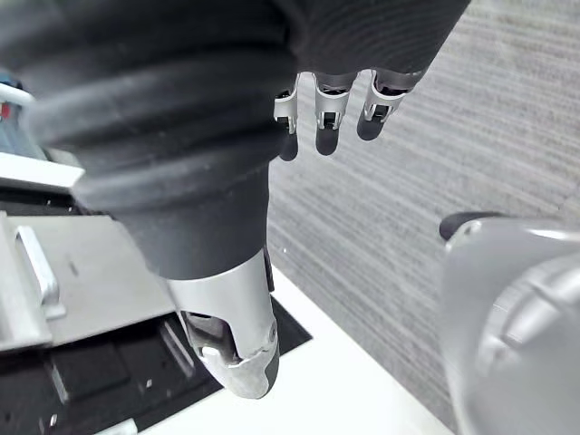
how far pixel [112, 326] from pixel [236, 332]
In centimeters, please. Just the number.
43.2

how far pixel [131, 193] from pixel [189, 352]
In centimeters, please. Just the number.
45.8

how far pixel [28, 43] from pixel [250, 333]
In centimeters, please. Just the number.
8.6

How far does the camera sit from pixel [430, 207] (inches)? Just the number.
22.6

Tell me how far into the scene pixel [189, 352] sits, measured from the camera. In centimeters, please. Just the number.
44.3

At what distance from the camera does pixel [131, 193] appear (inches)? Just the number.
2.1

